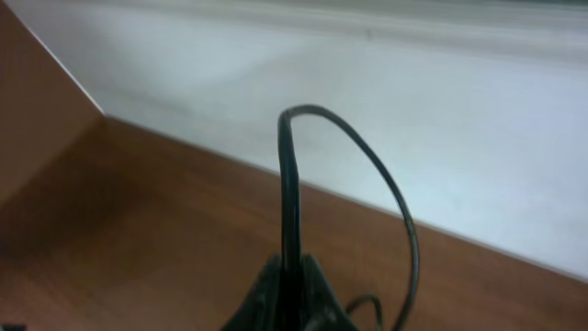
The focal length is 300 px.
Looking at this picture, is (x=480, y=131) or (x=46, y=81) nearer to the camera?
(x=480, y=131)

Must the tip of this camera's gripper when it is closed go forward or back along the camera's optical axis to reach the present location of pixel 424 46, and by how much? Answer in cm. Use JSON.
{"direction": "forward", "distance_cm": 22.4}

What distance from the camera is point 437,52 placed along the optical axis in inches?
12.46

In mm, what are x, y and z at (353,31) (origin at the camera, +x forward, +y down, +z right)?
(343, -153, 71)

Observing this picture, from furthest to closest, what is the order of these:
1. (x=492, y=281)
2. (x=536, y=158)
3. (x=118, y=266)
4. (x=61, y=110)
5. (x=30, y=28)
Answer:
(x=61, y=110), (x=30, y=28), (x=118, y=266), (x=492, y=281), (x=536, y=158)

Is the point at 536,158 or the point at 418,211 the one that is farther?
the point at 418,211

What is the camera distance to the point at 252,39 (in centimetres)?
42.2

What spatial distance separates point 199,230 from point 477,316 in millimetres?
517

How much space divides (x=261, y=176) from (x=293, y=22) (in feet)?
1.25

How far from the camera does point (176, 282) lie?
0.56 meters

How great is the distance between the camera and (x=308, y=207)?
0.62m

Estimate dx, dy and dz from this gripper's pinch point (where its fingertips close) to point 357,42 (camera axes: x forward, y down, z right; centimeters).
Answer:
(25.5, -17.8, 7.8)

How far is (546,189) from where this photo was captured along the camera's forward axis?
38.4cm

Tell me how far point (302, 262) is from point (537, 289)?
0.58 m

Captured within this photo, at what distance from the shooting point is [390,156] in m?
0.47

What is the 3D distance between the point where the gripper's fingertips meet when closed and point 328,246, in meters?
0.49

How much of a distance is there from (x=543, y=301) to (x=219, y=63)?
64.2cm

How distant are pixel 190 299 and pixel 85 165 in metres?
0.50

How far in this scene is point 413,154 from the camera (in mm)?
447

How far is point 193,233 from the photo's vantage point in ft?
2.03

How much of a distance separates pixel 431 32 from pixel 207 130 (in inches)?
20.44

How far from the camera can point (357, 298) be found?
0.50 metres

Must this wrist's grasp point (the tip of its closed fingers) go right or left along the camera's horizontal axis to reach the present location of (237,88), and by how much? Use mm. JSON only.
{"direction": "left", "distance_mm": 95}

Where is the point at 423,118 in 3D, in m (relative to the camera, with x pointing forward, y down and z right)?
(0.388, -0.060, 0.171)

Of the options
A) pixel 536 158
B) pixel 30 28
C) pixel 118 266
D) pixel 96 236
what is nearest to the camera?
pixel 536 158

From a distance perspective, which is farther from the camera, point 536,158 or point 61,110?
point 61,110

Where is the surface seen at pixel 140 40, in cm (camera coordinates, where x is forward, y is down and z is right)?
(54.8, -22.8, -28.0)
